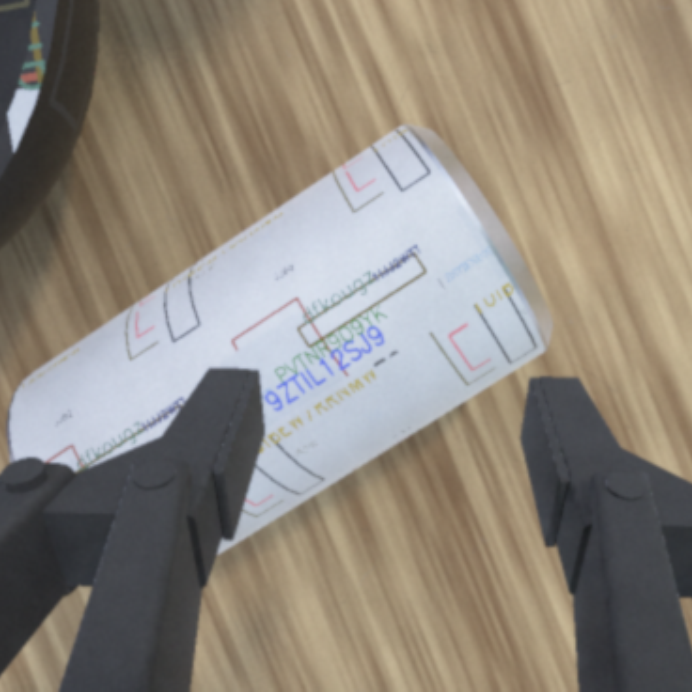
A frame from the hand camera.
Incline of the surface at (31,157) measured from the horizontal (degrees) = 83°
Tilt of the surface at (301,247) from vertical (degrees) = 59°
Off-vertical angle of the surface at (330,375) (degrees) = 72°
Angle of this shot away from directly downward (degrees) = 11°
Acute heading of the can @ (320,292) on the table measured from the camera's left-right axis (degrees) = 33°
